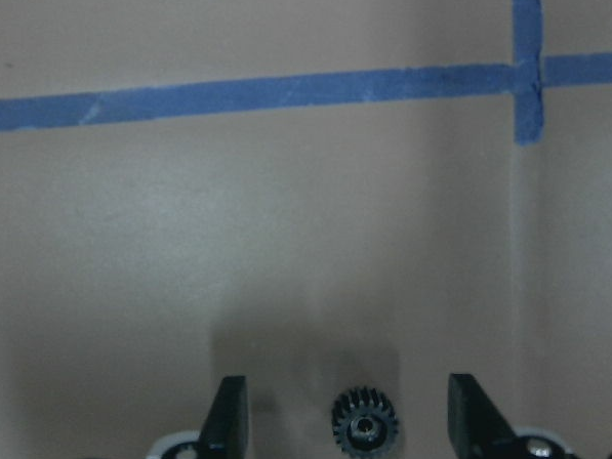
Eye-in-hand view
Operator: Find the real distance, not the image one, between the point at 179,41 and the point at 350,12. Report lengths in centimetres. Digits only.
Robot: 5
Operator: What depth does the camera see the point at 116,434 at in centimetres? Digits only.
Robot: 16
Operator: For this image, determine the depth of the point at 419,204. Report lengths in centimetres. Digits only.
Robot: 16
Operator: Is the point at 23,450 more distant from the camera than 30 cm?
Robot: no
